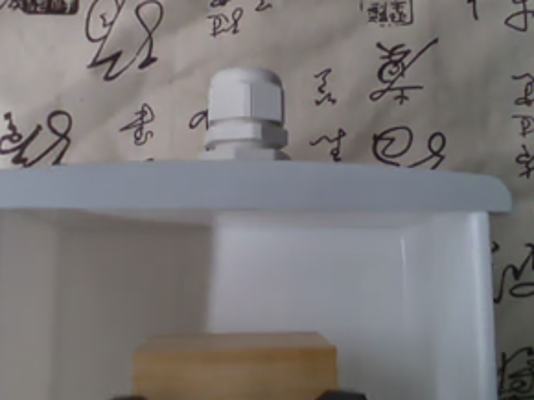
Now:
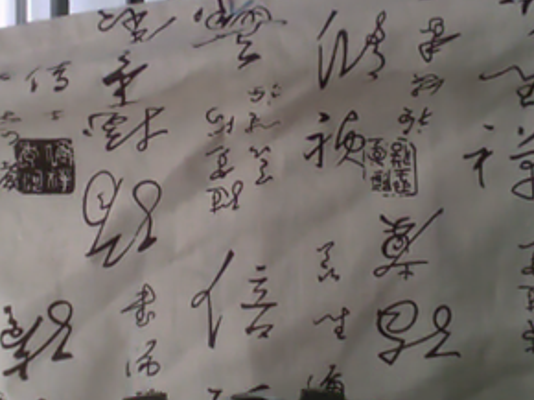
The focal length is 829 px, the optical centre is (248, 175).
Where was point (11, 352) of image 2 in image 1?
[9, 158]
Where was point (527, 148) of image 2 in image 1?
out of view
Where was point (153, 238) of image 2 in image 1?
[154, 58]
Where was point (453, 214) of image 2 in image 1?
[448, 44]
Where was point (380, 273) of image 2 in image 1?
[376, 97]
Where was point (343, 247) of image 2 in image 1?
[340, 74]
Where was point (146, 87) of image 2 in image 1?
out of view
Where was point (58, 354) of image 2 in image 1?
[56, 163]
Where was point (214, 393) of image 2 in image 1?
[209, 212]
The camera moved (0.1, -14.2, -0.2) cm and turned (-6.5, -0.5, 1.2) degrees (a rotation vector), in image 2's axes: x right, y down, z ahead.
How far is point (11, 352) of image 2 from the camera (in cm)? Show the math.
Match in image 1: (9, 158)
Lens distortion: small
Corrected for the turn = (9, 158) rotated by (6.5, 0.5, -1.2) degrees = (14, 68)
Shift in y = 68 − 352 = -284 px
Pixels from centre = 68 − 175 = -107 px
Depth = (focal length × move down − pixels from centre × move ahead) / shift = (829 × (-14.2) − (-107) × (-0.2)) / (-284) = (-11771.8 − 21.4) / (-284) = -11793.2 / (-284) = 41.5 cm
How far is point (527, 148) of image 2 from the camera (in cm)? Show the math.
Match in image 1: out of view, so can't triangulate
Depth by eye ≈ 43.5 cm
